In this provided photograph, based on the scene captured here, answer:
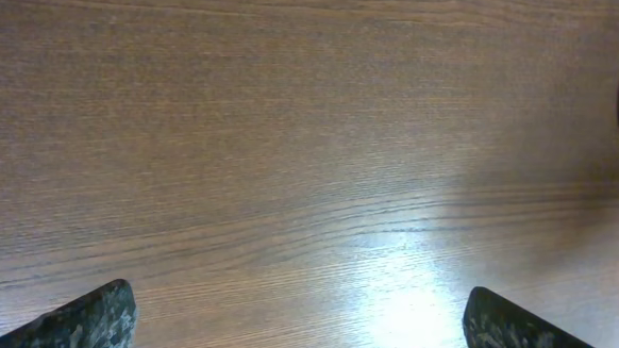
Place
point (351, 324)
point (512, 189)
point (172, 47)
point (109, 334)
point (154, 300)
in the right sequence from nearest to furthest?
point (109, 334)
point (172, 47)
point (154, 300)
point (351, 324)
point (512, 189)

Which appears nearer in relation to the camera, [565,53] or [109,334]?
[109,334]

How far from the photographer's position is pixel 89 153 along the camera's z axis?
0.684 feet

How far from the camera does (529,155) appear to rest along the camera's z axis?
0.304m

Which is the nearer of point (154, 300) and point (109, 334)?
point (109, 334)

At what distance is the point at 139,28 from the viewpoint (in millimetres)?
205

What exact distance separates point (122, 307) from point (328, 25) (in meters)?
0.210

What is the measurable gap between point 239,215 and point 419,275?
163mm

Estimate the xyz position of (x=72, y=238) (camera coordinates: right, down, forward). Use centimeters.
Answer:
(-14.9, 4.1, 21.4)

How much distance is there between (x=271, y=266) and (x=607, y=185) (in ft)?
1.110

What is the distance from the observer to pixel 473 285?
314mm

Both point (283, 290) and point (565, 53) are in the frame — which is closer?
point (283, 290)

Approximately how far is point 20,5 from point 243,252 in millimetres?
194

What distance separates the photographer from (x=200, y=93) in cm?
22.0

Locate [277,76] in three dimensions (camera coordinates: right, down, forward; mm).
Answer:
(-22, -65, 232)

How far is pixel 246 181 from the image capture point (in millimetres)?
238

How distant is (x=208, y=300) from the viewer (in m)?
0.246

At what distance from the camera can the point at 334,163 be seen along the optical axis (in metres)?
0.254

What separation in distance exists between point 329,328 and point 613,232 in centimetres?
31.4

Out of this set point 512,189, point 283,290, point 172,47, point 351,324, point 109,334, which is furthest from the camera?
point 512,189

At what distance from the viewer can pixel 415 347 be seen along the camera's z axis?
0.308m

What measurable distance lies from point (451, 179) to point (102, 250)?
26.4 centimetres

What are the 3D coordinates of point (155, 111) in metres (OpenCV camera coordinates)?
(-0.096, -0.039, 0.215)
